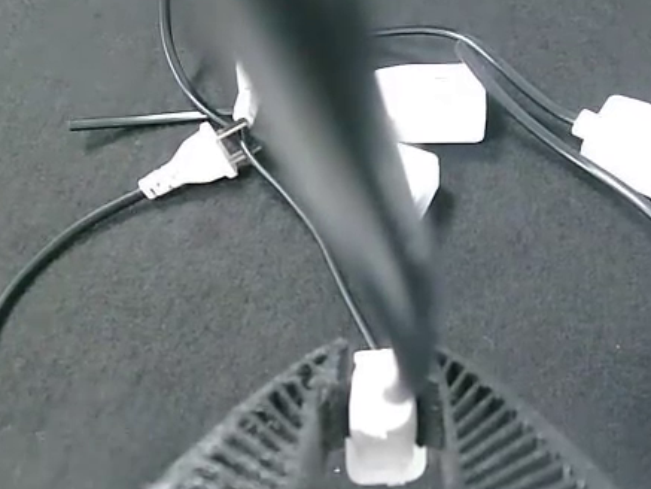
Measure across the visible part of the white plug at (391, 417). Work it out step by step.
True size ≈ 1.2 cm
Edge pixels: (349, 417), (416, 417)
Size in pixels = 416 − 349 = 67 px
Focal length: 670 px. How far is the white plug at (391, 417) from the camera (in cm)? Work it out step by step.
Distance = focal length × true size / size in pixels = 670 × 1.2 / 67 = 12.0 cm
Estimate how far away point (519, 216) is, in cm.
26.9
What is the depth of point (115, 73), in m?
0.319
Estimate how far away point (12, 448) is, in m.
0.250
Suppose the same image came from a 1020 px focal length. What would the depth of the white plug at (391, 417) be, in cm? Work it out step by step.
Distance = focal length × true size / size in pixels = 1020 × 1.2 / 67 = 18.3 cm
